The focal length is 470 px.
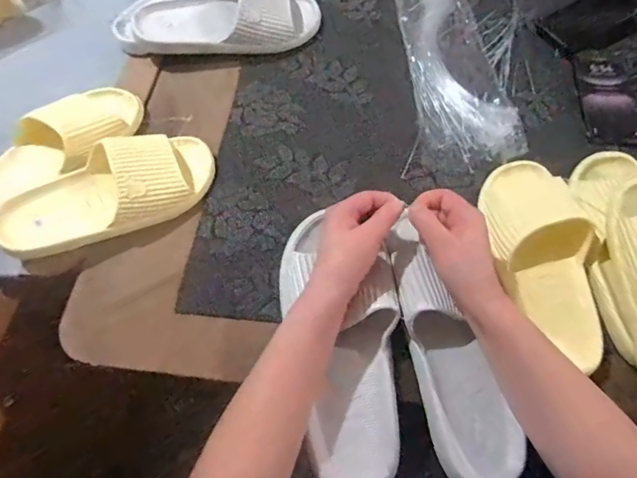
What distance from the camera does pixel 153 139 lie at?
576 millimetres

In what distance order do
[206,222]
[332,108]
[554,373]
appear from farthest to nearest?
[332,108] > [206,222] > [554,373]

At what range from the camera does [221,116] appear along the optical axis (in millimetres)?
637

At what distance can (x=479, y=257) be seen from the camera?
442 millimetres

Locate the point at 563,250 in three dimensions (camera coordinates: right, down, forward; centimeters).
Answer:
(28.9, 1.3, 53.6)

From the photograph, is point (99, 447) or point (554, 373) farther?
point (99, 447)

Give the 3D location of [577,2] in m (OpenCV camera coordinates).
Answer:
(0.418, -0.380, 0.708)

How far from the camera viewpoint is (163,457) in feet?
2.457

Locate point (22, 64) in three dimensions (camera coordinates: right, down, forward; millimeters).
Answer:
(-445, -266, 733)

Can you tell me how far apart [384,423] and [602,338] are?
0.237 meters

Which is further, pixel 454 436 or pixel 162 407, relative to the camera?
pixel 162 407

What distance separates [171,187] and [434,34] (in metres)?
0.426

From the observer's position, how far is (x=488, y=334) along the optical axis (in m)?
0.435

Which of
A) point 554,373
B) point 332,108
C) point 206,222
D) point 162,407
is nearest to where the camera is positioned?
point 554,373

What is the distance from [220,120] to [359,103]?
0.190 meters

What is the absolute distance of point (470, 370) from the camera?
46.5cm

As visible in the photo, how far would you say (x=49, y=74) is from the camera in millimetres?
758

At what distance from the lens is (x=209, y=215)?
0.579 m

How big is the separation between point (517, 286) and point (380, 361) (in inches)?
6.84

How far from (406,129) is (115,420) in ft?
1.891

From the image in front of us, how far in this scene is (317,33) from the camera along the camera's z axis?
69.3 centimetres

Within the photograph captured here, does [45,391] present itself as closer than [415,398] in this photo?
No

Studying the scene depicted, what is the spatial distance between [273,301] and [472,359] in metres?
0.217
